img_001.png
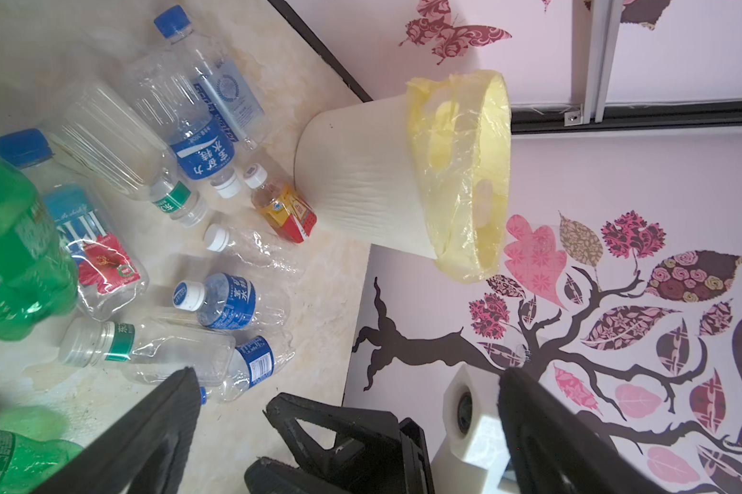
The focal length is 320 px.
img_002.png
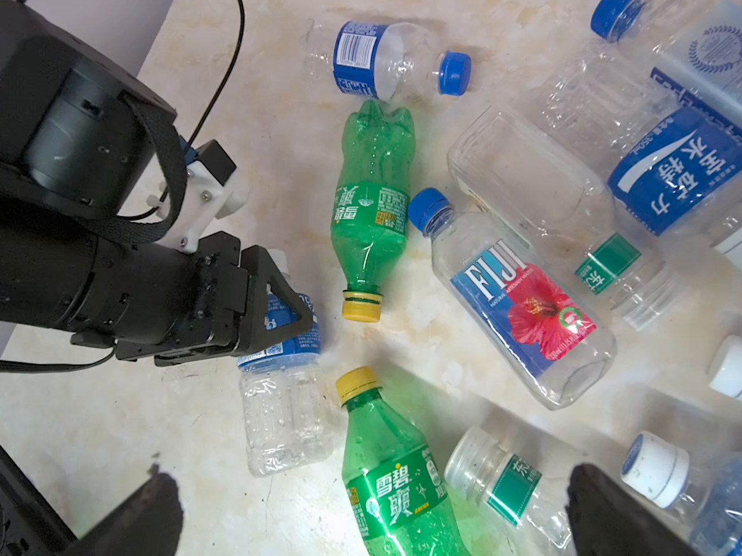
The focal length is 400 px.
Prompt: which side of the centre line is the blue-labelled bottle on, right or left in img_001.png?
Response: Left

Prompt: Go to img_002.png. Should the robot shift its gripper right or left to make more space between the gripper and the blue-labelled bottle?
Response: Left

